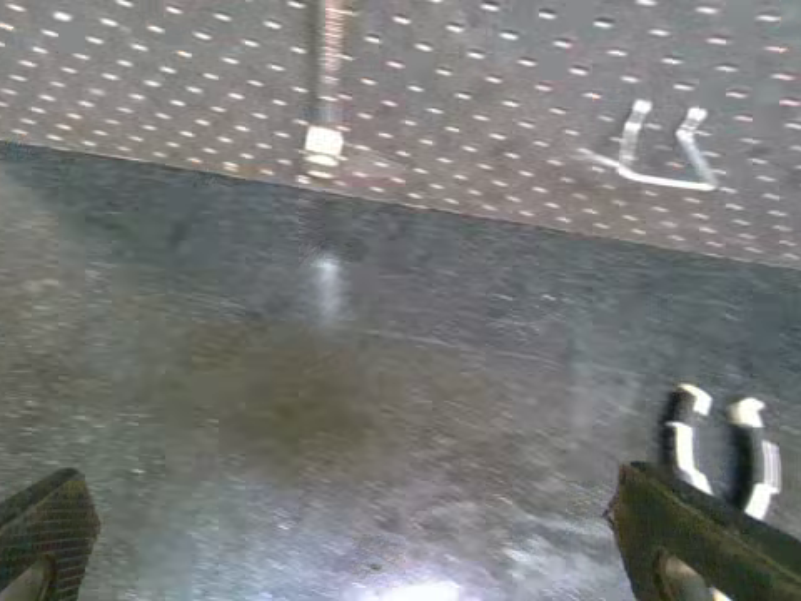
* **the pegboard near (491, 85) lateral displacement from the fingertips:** 2.5 in right
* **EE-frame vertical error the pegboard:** 1.9 in up
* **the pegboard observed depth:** 11.1 in
